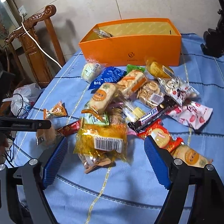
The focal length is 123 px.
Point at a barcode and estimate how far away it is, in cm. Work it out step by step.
Location: (104, 140)
Edge pixels: (93, 141), (123, 146)
Span in pixels = sqrt((123 - 93)^2 + (146 - 141)^2) = 30 px
True span: about 5.3 cm
Distance from the camera = focal length * true span / span in pixels = 123 * 5.3 / 30 = 21.7 cm
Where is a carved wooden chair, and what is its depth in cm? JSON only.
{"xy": [34, 35], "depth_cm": 55.0}
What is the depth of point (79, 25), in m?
0.572
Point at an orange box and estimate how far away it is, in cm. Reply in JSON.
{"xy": [132, 47], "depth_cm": 34.3}
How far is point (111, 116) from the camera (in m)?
0.269
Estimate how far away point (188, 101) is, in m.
0.253
